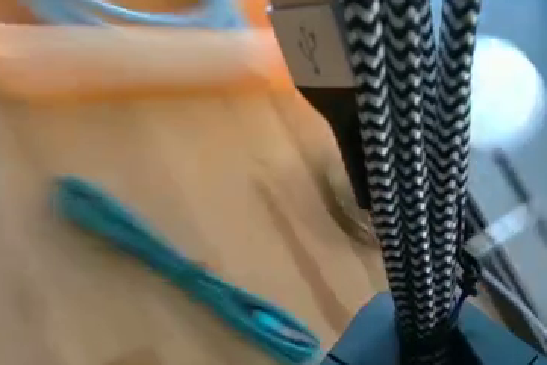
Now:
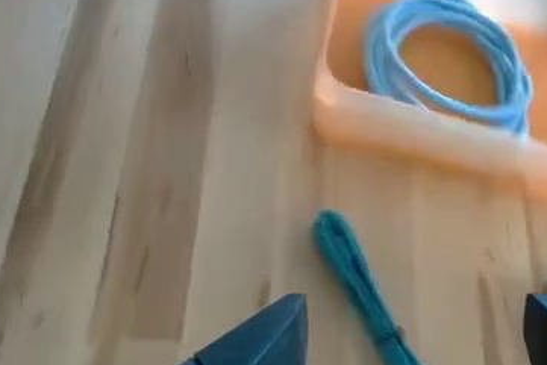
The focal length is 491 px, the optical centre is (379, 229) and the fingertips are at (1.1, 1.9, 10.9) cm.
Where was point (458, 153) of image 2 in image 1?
[177, 68]
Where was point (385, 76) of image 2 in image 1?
[56, 5]
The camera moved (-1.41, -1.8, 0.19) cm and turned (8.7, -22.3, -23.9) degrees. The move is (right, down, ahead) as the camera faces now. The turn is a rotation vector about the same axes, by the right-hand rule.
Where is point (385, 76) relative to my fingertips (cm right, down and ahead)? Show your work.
In image 1: (56, 5)
Lens distortion: small, but the point shifts too little to triangulate reliably
Estimated depth ≈ 33.8 cm
Right of the camera = (x - centre x) × depth / focal length = (385 - 379) × 33.8 / 491 = 0.4 cm
Down from the camera = (y - centre y) × depth / focal length = (76 - 229) × 33.8 / 491 = -10.5 cm
From the fingertips = (right, down, depth) - fingertips = (0.4, -10.5, 33.8) - (1.1, 1.9, 10.9) = (-0.7, -12.4, 22.9) cm
If I closed now, would that point be between the fingertips? no
